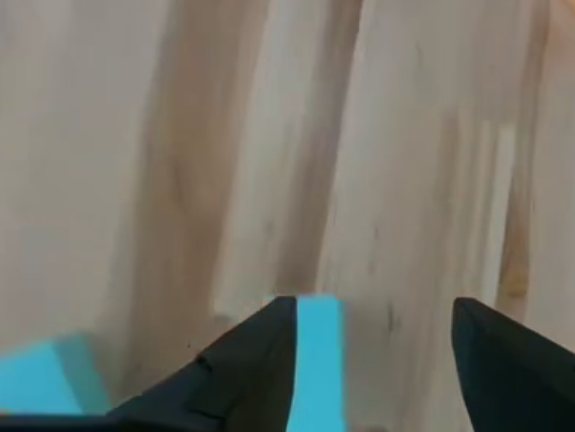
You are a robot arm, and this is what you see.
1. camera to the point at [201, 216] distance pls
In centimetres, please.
22.2
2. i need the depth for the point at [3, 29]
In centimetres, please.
22.7
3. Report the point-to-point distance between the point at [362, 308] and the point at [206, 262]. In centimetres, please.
7.4
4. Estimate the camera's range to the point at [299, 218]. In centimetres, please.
22.5
